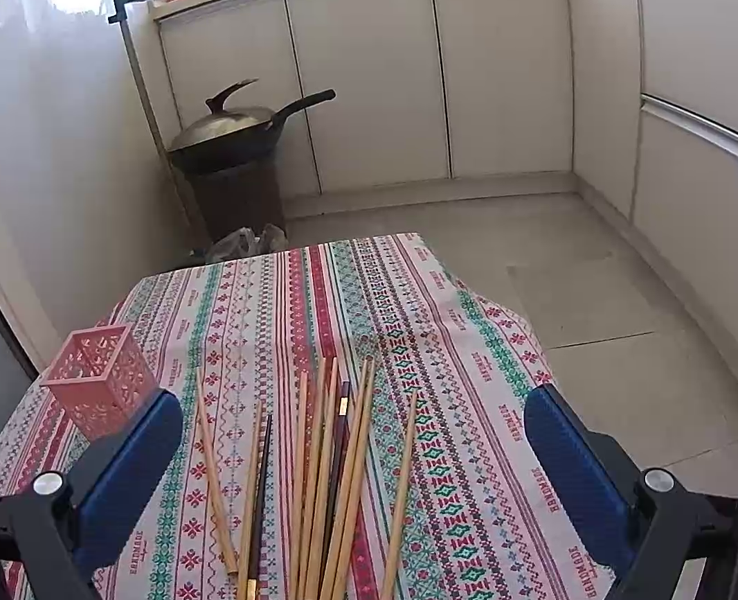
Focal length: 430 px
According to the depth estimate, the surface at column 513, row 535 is 9.7 in from the camera.
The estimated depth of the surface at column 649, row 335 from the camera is 28.4 in.
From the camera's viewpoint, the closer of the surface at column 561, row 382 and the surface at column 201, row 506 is the surface at column 201, row 506.
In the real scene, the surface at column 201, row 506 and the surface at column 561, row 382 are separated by 23.9 in, point to point.
